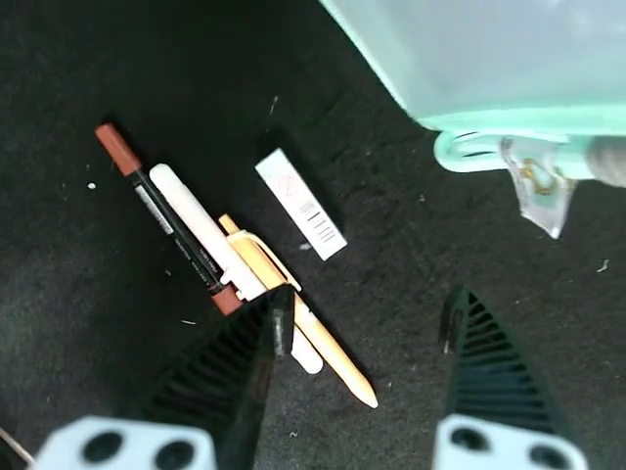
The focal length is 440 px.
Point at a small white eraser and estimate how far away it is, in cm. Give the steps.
Pixel: (301, 205)
Edge pixels: (266, 157), (336, 253)
Apparent size = sqrt((336 - 266)^2 + (253 - 157)^2) = 119 px
True size: about 6.5 cm
Depth = focal length * true size / apparent size = 440 * 6.5 / 119 = 24.0 cm
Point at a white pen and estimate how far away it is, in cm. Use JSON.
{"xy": [210, 246], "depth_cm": 23.7}
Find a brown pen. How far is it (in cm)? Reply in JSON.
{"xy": [157, 210], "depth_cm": 23.4}
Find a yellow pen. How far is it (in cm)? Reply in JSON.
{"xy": [304, 324], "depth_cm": 25.2}
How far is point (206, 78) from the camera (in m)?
0.23
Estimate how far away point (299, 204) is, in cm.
23.7
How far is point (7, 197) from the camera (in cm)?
22.8
